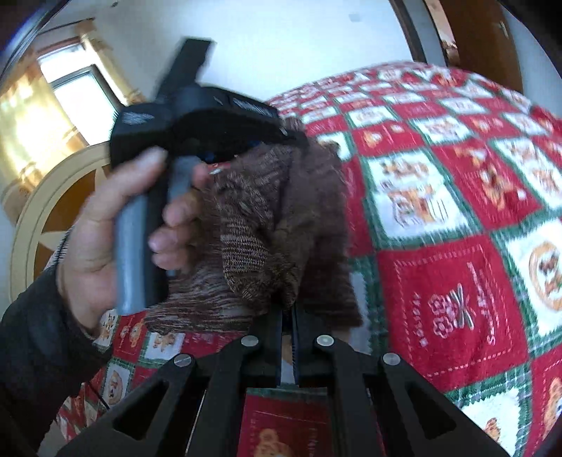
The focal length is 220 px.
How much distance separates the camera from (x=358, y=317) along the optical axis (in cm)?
11.7

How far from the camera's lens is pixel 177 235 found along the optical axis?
12.7cm

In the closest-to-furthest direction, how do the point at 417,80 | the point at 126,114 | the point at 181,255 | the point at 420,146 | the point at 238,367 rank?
1. the point at 238,367
2. the point at 126,114
3. the point at 181,255
4. the point at 420,146
5. the point at 417,80

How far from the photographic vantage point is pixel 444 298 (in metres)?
0.100

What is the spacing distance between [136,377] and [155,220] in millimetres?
188

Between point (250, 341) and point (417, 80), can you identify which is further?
point (417, 80)

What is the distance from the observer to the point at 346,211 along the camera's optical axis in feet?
0.612

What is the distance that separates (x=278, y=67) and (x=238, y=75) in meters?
0.369

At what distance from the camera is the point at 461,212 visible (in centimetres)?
12.8

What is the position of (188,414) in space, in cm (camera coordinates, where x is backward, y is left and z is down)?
(-4.8, 3.1, 5.7)

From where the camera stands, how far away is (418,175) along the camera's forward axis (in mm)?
179

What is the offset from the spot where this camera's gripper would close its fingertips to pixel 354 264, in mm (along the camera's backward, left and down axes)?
(-19, -50, -21)

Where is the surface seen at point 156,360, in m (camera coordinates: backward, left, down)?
(-0.169, 0.129, 0.121)

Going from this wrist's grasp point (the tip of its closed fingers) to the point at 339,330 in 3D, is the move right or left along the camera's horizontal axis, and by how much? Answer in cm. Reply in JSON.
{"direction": "right", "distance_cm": 3.2}

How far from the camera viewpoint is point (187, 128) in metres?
0.106

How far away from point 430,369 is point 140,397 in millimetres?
130

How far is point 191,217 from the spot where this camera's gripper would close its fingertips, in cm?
8.1

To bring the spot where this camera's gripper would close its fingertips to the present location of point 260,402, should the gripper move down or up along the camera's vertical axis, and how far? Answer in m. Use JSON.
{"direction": "down", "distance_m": 0.064}

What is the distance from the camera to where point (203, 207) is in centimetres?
14.0

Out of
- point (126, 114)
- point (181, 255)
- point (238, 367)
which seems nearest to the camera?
point (238, 367)

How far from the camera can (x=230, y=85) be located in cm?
157.1

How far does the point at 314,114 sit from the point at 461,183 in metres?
0.382

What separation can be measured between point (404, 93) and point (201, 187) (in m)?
0.486

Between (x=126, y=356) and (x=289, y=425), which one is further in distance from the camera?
(x=126, y=356)

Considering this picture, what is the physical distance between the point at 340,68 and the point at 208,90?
204.2cm

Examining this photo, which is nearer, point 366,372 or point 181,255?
point 366,372

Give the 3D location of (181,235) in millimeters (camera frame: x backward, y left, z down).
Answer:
(-129, 65, -4)
